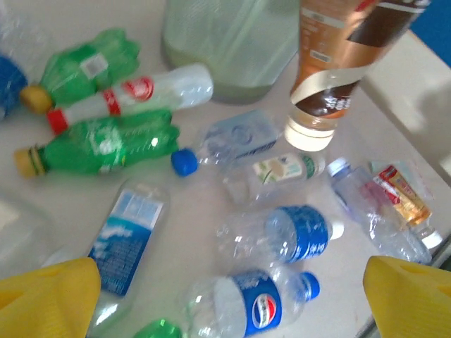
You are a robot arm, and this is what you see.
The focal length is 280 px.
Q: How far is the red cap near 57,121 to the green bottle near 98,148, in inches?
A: Looks like 2.8 in.
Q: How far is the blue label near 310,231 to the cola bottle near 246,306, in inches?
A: Looks like 4.3 in.
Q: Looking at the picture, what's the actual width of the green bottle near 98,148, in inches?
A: Around 2.1 in, I'd say.
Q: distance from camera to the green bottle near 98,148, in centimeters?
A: 27.2 cm from the camera.
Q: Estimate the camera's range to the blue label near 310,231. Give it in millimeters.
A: Roughly 300 mm.
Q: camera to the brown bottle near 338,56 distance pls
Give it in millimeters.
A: Roughly 139 mm.
